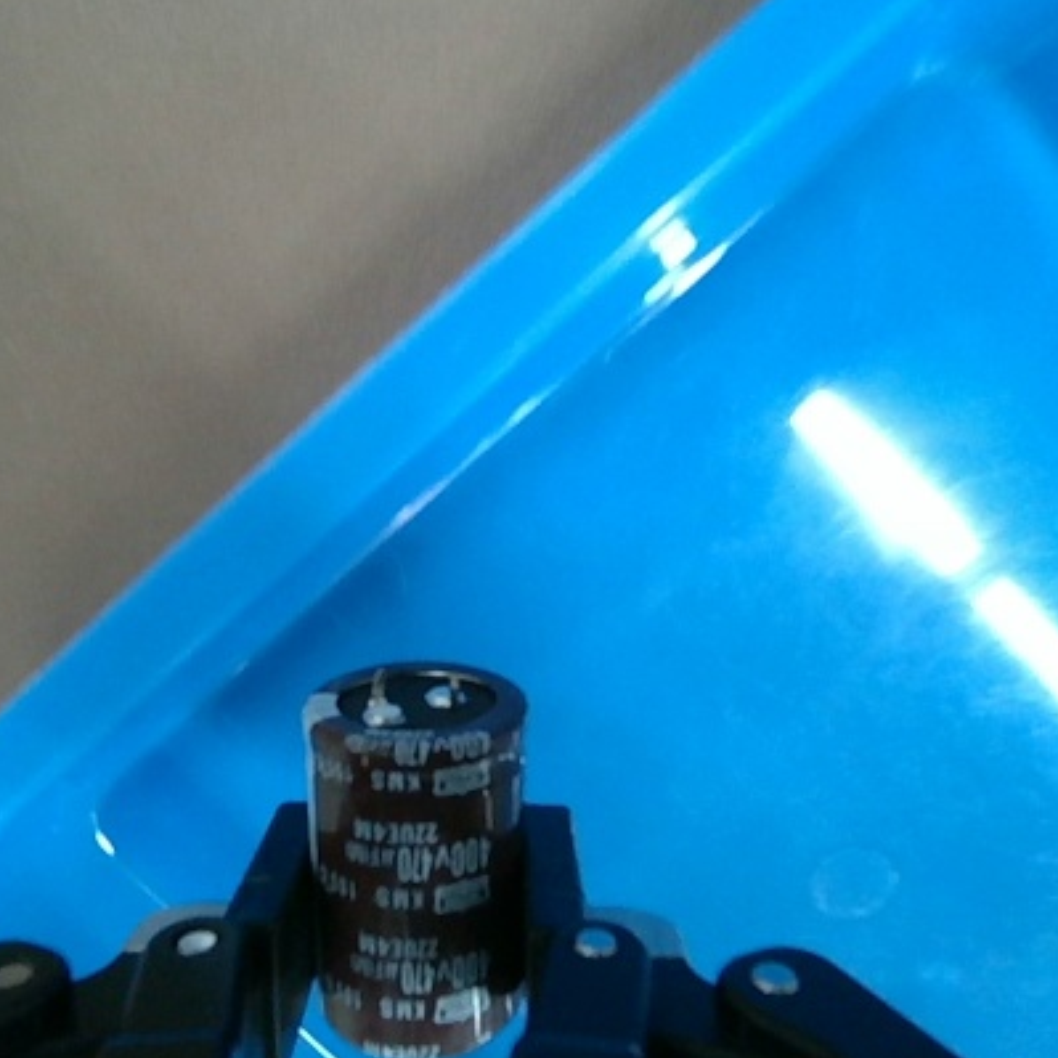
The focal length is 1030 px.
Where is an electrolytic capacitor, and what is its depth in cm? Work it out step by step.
Pixel: (412, 849)
Endpoints: (314, 863), (521, 863)
Size in pixels = 521 − 314 = 207 px
Physical size ≈ 2.7 cm
Distance = focal length × physical size ÷ size in pixels = 1030 × 2.7 ÷ 207 = 13.4 cm
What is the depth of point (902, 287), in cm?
17.2
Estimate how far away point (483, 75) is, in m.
0.172
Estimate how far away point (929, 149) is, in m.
0.168
